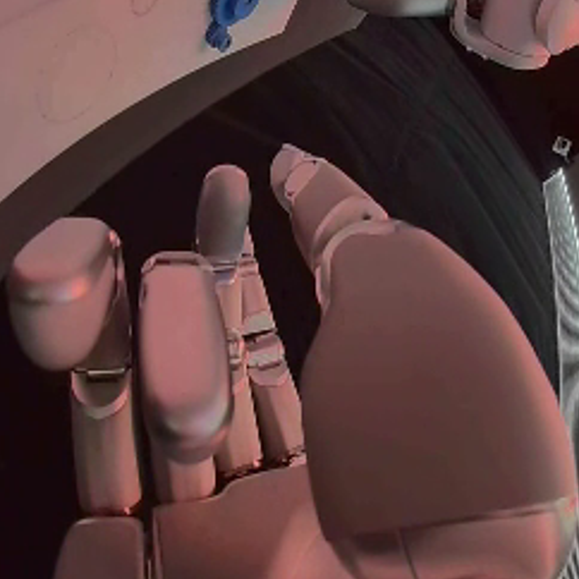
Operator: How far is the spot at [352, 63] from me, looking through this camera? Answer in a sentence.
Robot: The camera is separated from the spot at [352, 63] by 126 cm.
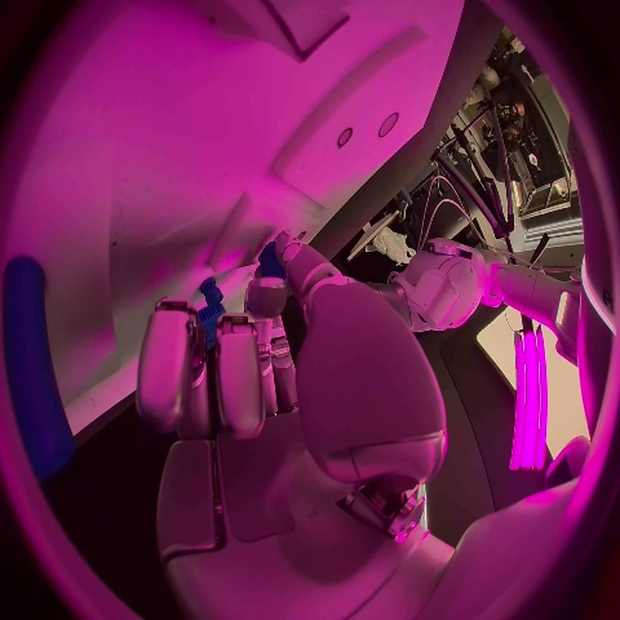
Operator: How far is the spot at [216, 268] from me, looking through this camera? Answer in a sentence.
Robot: The camera is separated from the spot at [216, 268] by 11 cm.
